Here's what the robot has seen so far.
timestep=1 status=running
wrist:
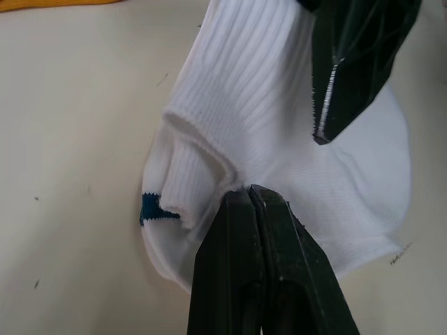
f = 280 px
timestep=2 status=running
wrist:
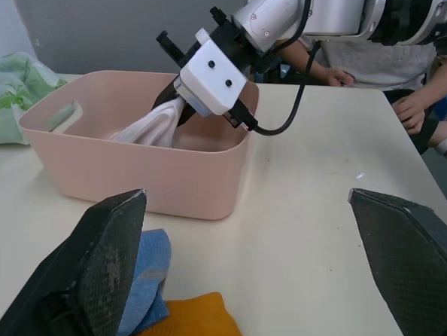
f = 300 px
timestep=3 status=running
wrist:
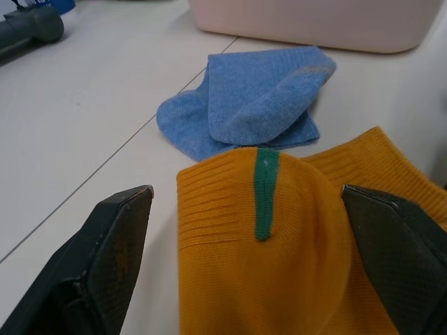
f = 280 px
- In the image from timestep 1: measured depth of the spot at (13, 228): 9.2cm
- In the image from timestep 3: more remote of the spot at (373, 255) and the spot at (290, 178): the spot at (290, 178)
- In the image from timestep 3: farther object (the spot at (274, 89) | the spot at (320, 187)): the spot at (274, 89)
